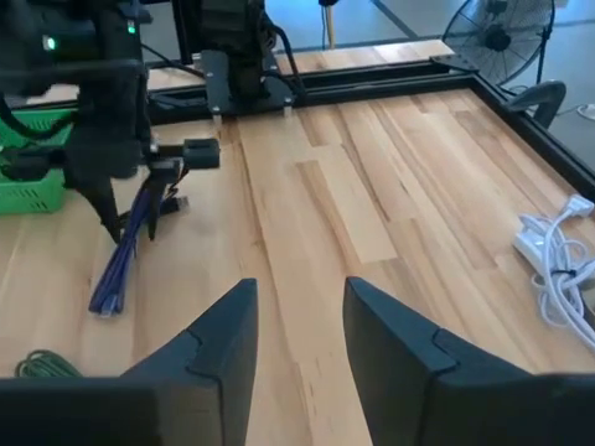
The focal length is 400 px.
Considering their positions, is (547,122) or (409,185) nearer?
(409,185)

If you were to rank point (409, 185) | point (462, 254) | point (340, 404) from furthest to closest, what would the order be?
point (409, 185), point (462, 254), point (340, 404)

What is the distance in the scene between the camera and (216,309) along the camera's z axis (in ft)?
0.27

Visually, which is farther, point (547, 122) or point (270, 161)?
point (547, 122)

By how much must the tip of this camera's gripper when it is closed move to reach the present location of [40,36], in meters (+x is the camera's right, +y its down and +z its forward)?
(-0.166, -0.139, 0.134)

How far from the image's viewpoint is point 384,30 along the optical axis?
2.99 m

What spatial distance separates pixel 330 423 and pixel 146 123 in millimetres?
286

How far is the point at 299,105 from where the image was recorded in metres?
0.63

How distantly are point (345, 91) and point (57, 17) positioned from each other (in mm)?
454

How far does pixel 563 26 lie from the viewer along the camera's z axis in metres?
3.04

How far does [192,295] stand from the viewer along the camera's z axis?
390 mm

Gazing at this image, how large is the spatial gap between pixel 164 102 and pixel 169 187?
178 mm

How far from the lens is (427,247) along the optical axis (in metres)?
0.44

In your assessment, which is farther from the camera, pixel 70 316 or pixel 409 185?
pixel 409 185

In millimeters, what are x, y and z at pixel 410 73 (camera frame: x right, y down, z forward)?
(191, -253, 697)

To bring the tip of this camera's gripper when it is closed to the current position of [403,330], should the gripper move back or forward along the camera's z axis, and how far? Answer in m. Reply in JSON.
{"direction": "back", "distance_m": 0.033}

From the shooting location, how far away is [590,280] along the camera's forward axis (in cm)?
39.7

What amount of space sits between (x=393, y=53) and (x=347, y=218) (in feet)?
1.40

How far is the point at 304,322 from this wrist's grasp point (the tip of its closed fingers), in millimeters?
276

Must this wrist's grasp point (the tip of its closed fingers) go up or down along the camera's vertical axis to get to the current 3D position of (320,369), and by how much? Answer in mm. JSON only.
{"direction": "down", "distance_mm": 106}

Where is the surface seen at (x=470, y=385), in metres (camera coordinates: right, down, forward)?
(0.024, 0.022, 0.057)

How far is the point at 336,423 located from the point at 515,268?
0.812 feet

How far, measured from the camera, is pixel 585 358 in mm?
361

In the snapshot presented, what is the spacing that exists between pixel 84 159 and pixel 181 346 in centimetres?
27.8

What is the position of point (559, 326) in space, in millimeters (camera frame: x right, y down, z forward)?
(235, 93, 377)

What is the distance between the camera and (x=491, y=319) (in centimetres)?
38.6

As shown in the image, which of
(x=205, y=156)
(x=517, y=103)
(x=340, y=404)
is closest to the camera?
(x=340, y=404)
